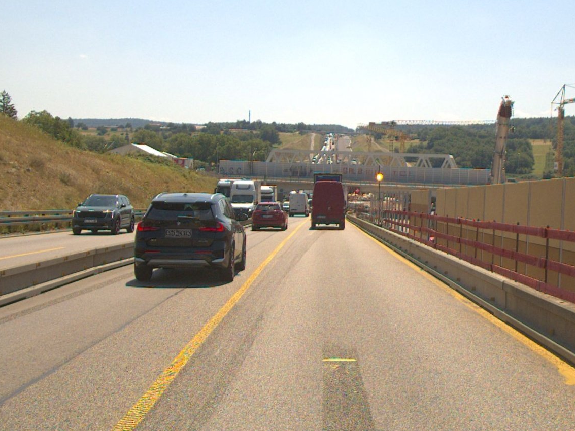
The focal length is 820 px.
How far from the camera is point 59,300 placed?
1257cm

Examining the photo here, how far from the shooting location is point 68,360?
7965mm

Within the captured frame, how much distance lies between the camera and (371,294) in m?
13.6

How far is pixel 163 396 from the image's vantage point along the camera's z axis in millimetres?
6485

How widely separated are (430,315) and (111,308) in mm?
4471

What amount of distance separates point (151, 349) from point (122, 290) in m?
5.64

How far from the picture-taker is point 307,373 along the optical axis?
7.37 metres

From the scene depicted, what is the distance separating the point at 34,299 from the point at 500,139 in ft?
192

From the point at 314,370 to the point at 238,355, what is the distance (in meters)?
1.01

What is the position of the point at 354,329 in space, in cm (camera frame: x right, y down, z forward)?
(83, 133, 1006)

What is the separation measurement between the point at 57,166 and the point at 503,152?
3642 centimetres

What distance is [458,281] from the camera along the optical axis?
48.6ft

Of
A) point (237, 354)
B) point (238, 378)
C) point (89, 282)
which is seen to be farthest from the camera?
point (89, 282)

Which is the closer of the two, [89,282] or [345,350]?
[345,350]

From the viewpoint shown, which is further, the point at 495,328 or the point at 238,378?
the point at 495,328

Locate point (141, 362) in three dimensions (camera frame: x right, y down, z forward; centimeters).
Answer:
(-139, 133, 794)

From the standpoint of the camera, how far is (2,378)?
23.7ft

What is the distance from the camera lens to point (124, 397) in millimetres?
6518

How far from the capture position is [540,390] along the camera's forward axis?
674cm

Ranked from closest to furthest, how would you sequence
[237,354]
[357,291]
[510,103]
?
[237,354] < [357,291] < [510,103]

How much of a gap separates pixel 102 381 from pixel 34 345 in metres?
1.95

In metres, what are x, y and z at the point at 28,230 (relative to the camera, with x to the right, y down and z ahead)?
(-11.17, 0.62, 36.34)

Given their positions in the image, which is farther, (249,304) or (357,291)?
(357,291)
